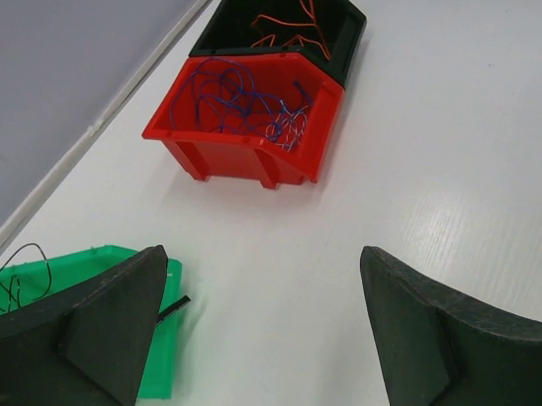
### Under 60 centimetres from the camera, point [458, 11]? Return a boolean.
true

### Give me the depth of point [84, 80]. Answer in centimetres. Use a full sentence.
The range from the camera to point [84, 80] is 56.7 centimetres.

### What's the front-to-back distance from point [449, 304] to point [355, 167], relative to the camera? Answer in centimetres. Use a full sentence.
From the viewpoint, point [355, 167] is farther than point [449, 304] by approximately 30.6 centimetres.

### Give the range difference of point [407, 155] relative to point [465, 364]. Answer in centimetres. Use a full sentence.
The additional distance from the camera to point [407, 155], beyond point [465, 364], is 31.2 centimetres.

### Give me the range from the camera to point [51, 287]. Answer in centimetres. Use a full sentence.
The estimated depth of point [51, 287] from the camera is 37.2 centimetres.

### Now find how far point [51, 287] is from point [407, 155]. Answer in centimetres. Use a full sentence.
distance from point [407, 155] to point [51, 287] is roughly 37.0 centimetres

